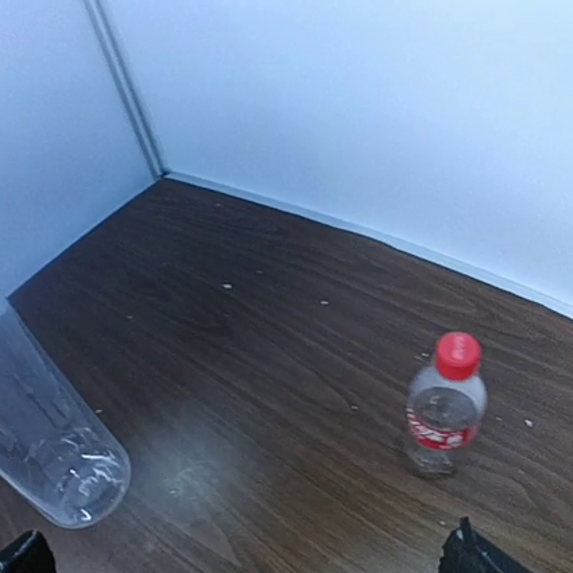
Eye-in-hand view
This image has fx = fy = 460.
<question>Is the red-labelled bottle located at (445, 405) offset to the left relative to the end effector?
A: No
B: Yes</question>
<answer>A: No</answer>
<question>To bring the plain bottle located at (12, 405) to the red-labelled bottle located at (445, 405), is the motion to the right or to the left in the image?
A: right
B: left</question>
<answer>A: right</answer>
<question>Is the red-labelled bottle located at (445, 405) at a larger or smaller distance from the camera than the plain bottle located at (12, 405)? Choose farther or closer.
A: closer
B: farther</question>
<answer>B: farther</answer>
